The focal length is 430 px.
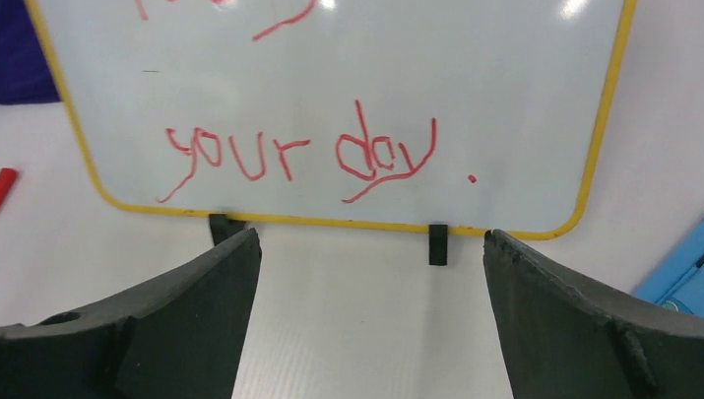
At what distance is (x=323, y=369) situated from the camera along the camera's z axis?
0.957ft

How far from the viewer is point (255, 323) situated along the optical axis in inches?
12.23

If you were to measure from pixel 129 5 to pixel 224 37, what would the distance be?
63 millimetres

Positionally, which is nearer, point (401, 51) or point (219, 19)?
point (401, 51)

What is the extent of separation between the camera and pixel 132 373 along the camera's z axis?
7.4 cm

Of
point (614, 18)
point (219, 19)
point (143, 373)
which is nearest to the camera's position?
point (143, 373)

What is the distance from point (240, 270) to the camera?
12.9 centimetres

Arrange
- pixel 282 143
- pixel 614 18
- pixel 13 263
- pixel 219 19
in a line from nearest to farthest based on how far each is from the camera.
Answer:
pixel 614 18 < pixel 219 19 < pixel 282 143 < pixel 13 263

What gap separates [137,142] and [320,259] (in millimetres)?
155

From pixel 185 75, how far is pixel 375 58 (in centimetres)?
12.3

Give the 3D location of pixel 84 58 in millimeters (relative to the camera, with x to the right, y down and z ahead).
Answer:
(-175, -92, 284)

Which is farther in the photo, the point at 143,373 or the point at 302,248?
the point at 302,248

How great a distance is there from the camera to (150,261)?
342 millimetres

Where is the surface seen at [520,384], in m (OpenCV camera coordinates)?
(0.044, 0.048, 0.109)

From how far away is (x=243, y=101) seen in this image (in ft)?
0.878

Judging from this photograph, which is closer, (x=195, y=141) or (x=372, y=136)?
(x=372, y=136)

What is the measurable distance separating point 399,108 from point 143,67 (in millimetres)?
167

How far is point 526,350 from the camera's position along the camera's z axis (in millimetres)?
105

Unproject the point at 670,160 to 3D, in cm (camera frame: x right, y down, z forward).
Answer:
(25.0, -3.1, 31.7)

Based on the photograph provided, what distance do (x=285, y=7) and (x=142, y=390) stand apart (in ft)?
0.684

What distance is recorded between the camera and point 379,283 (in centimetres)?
31.0

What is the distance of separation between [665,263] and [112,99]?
396 mm

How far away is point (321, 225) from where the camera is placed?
297 mm
